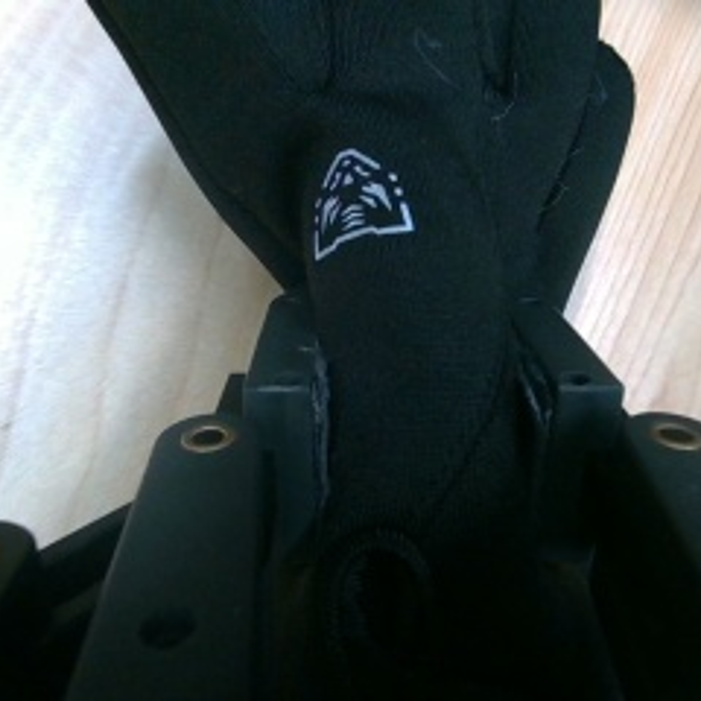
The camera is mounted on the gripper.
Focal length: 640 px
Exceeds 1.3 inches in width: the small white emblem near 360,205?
nope
